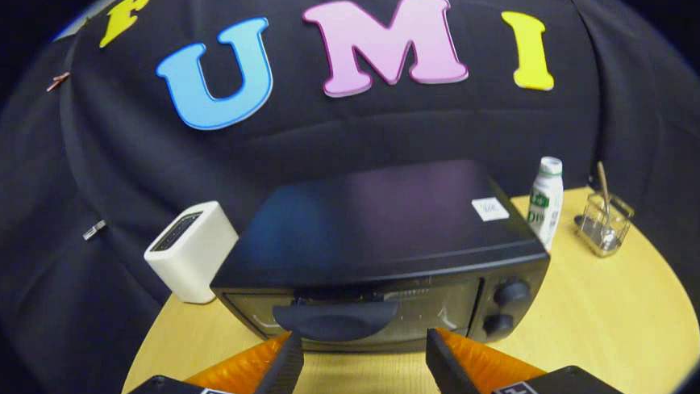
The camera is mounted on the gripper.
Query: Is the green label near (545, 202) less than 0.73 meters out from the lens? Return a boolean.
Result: True
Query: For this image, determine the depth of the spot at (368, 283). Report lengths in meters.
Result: Approximately 0.192 meters.
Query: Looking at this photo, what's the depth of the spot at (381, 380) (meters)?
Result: Roughly 0.250 meters from the viewpoint.
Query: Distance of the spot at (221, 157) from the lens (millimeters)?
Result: It's about 701 millimeters away.
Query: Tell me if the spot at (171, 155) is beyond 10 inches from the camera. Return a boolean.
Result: True
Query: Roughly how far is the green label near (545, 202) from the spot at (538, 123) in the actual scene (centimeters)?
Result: Roughly 54.1 centimeters in a straight line.
